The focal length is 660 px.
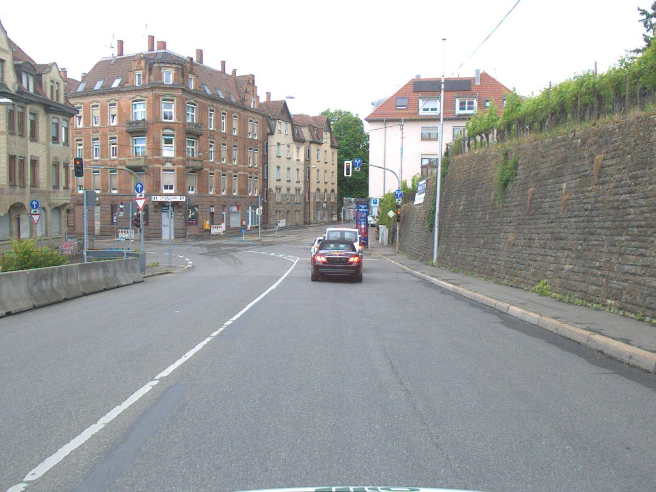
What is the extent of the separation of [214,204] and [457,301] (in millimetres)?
63613

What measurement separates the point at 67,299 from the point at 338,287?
25.7 feet

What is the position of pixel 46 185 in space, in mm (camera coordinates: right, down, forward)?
(-21673, -4393, 51065)

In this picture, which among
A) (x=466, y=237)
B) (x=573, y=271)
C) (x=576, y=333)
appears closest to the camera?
(x=576, y=333)

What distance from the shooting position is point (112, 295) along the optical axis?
1763 cm

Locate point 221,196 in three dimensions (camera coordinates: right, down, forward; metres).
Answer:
(-12.85, -5.70, 79.75)

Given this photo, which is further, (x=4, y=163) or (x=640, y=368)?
(x=4, y=163)

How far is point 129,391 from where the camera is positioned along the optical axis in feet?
21.1

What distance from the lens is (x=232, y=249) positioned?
181ft

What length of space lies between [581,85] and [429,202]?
2050 centimetres

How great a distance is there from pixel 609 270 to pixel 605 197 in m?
1.72

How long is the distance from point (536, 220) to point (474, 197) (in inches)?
345

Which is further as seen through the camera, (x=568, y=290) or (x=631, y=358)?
(x=568, y=290)

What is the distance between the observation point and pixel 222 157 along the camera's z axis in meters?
79.8

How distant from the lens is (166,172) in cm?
7011

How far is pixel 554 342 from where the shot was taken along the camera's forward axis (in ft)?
33.6

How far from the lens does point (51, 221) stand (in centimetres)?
5177

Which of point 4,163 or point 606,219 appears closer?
point 606,219

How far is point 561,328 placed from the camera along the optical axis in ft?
37.0

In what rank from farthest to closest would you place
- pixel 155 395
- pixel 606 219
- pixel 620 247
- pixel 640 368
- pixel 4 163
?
pixel 4 163 > pixel 606 219 > pixel 620 247 > pixel 640 368 > pixel 155 395

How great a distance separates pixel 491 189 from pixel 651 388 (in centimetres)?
1771

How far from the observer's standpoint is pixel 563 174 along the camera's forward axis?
1677 cm

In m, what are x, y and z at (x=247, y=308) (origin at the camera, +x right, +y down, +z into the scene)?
(-1.68, 1.24, 13.84)
